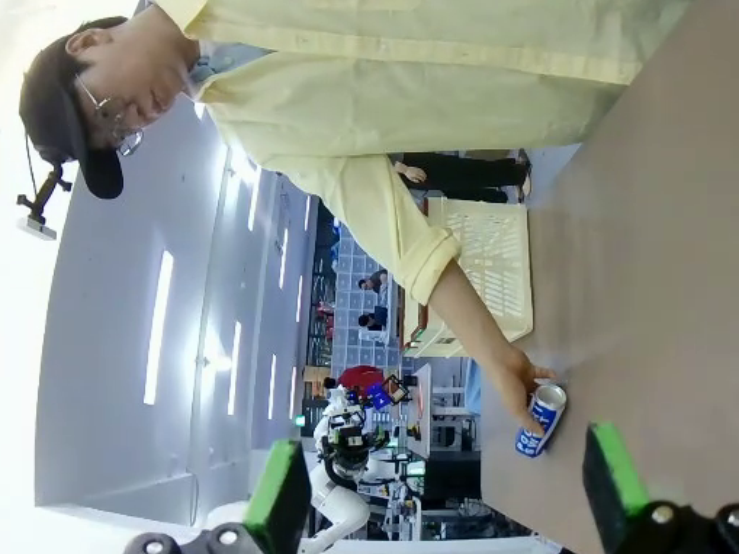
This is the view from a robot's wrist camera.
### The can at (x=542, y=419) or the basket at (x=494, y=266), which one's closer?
the can

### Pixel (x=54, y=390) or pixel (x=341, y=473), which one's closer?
pixel (x=341, y=473)

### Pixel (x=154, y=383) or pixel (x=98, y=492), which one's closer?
pixel (x=98, y=492)

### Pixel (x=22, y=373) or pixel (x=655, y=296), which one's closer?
pixel (x=655, y=296)

